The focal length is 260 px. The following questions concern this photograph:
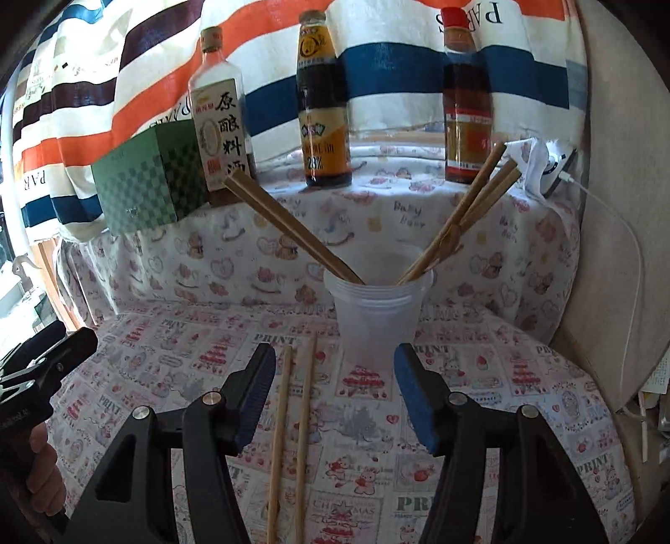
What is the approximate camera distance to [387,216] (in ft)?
0.894

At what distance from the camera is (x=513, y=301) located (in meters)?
0.280

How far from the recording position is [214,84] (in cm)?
21.2

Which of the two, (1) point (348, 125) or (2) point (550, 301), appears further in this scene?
(2) point (550, 301)

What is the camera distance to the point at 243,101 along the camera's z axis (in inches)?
9.68

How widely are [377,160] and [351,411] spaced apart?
12.87 inches

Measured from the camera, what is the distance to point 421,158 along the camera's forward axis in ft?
1.114

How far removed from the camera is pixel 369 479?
151 mm

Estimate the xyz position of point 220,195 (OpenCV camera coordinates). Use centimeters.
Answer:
(-14.7, -11.2, 29.3)

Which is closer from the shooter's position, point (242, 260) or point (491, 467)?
point (491, 467)

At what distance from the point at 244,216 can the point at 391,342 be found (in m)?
0.219

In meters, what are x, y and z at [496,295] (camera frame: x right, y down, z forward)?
(0.223, 0.018, 0.307)

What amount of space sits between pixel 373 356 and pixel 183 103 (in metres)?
0.460

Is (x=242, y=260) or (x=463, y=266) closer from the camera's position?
(x=463, y=266)

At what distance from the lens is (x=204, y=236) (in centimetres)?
31.0

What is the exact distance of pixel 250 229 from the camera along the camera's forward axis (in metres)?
0.299

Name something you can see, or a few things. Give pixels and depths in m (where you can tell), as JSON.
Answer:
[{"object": "dark sauce bottle", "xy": [322, 104], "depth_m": 0.243}, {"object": "cooking wine bottle", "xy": [220, 121], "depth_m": 0.242}, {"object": "striped towel", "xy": [398, 75], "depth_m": 0.206}, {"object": "clear plastic cup", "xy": [377, 317]}, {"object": "green checkered box", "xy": [146, 184], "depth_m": 0.249}, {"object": "red-capped bottle", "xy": [467, 104], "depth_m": 0.222}]

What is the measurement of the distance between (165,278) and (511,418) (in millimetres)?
440
